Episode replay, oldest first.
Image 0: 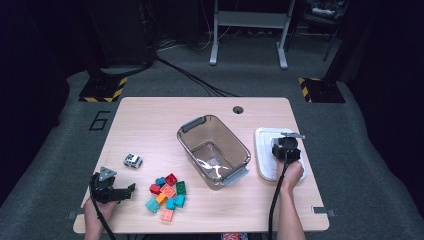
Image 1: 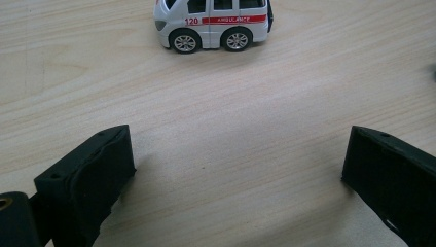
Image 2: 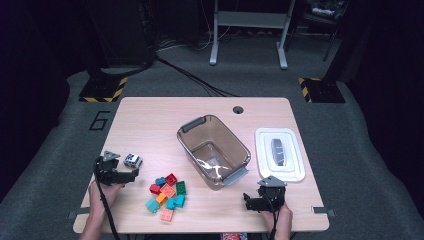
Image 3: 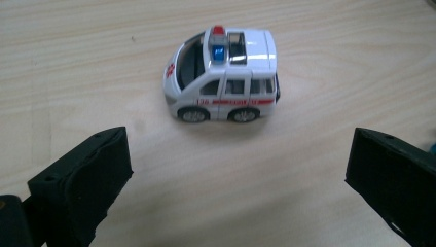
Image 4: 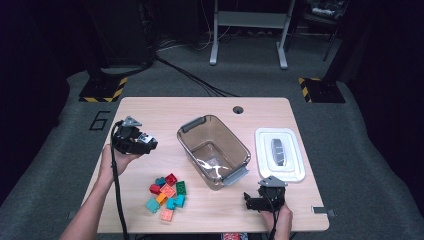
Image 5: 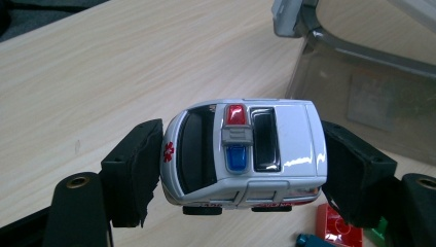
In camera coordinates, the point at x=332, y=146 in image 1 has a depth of 10.2 centimetres.
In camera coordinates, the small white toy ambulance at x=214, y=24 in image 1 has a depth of 11.2 centimetres.
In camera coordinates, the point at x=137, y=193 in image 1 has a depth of 9.3 centimetres.
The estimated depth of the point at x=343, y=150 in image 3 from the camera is 12.7 centimetres.
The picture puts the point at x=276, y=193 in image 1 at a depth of 9.3 centimetres.
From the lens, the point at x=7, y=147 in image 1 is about 10.3 centimetres away.
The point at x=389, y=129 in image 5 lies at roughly 22.9 centimetres from the camera.
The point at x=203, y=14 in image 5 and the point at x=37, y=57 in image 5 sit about 24.2 centimetres from each other.
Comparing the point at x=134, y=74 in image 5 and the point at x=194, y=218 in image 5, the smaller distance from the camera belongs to the point at x=194, y=218 in image 5.
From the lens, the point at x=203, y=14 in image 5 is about 34.2 centimetres away.
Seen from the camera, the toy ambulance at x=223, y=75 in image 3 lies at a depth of 10.2 centimetres.
